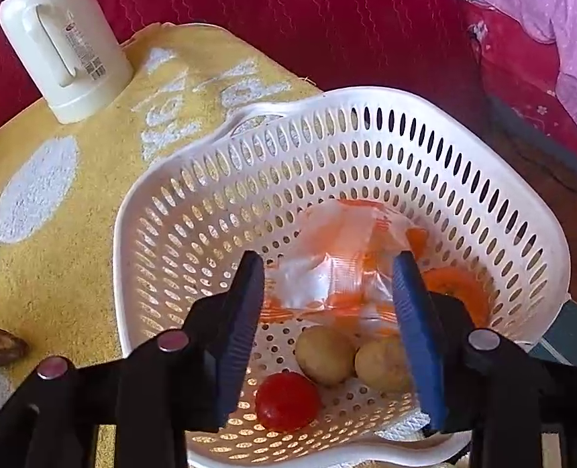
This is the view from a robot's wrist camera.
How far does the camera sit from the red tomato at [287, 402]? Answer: Around 16.2 cm.
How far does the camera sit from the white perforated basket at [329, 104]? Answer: Around 21.0 cm.
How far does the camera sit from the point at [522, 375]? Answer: Around 6.7 cm.
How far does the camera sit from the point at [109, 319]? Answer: Around 25.0 cm.
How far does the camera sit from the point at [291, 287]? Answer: Around 17.8 cm.
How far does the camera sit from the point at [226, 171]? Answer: Around 21.7 cm.
